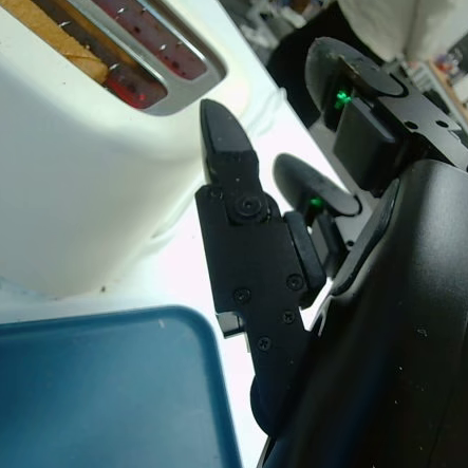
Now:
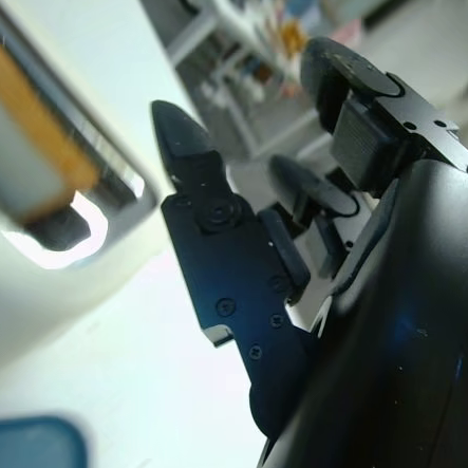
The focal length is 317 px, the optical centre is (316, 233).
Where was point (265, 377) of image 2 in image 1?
on the gripper
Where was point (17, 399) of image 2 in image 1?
[143, 297]
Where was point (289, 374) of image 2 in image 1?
on the gripper
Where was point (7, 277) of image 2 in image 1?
[86, 122]
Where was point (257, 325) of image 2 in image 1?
on the gripper
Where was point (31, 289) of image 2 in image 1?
[113, 138]
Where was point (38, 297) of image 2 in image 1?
[123, 148]
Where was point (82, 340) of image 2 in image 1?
[188, 248]
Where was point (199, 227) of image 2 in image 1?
on the gripper
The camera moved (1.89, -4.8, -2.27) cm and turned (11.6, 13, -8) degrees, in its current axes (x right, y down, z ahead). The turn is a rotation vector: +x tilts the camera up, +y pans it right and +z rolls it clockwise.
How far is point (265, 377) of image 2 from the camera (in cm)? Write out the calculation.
In image 1: it moves with the camera, so can't triangulate
Depth ≈ 6.5 cm
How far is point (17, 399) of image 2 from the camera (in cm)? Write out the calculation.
In image 1: (143, 297)
Lens distortion: too large to triangulate
Depth ≈ 22.6 cm
